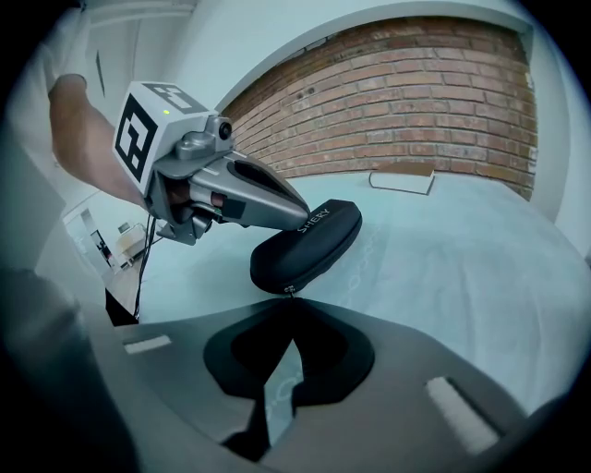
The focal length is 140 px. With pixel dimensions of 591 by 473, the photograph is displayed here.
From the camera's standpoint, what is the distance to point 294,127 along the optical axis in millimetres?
663

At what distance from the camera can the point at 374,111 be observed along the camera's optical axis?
1.399 feet

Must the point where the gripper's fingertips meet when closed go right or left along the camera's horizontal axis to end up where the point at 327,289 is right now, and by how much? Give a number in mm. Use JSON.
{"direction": "right", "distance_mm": 40}

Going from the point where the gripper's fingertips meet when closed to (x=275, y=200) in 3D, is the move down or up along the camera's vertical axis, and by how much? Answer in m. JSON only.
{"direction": "up", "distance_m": 0.079}

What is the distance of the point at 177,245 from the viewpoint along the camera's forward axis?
0.37 meters

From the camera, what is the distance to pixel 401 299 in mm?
105

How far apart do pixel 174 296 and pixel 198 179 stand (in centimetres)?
22.3

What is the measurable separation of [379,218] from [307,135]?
0.65m

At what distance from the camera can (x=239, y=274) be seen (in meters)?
0.20

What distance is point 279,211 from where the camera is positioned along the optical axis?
0.366 ft

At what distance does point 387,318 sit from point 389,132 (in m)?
0.67

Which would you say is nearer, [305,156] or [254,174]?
[254,174]

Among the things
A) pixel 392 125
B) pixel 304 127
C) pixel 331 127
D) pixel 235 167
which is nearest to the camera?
pixel 235 167

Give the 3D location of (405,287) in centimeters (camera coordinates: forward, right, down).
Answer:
(11.2, 10.9, 5.6)

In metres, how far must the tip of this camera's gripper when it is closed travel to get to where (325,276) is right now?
0.06

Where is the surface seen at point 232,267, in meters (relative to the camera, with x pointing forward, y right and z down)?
(0.214, -0.106, 0.059)

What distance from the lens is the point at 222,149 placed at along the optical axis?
115 millimetres

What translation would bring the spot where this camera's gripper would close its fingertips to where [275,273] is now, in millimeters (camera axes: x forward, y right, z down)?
(11, -11, -16)

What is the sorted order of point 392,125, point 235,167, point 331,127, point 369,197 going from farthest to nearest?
point 331,127, point 392,125, point 369,197, point 235,167

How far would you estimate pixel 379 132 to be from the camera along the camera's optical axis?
466 millimetres

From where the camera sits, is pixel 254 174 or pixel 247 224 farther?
pixel 254 174

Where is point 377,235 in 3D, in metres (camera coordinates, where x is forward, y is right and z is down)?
(0.192, 0.121, 0.005)

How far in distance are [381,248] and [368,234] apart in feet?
0.12

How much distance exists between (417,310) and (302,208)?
0.464 feet

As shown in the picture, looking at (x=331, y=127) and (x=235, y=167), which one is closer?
(x=235, y=167)

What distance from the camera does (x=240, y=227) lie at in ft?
1.15

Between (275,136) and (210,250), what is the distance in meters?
0.79
